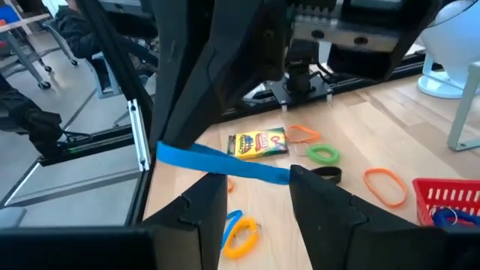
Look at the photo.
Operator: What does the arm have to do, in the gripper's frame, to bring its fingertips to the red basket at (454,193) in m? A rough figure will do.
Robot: right by 0.23m, then down by 0.10m, then forward by 0.14m
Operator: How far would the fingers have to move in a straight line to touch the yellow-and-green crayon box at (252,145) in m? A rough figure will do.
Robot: 0.36m
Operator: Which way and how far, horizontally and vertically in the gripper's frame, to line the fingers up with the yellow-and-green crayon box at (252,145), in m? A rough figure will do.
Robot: right by 0.01m, then down by 0.13m
